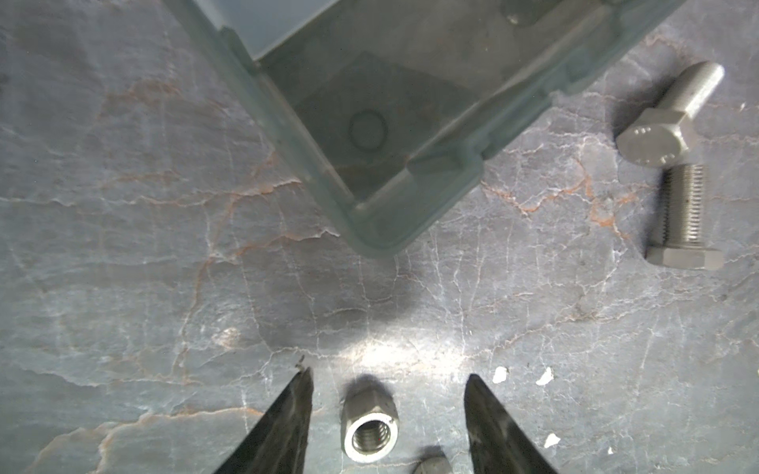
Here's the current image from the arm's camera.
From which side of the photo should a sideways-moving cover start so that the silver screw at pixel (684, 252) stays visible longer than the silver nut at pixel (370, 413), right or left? Left.
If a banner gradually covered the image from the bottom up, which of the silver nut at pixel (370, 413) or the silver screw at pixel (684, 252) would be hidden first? The silver nut.
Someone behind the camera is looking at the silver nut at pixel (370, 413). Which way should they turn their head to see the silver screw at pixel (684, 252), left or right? Right.
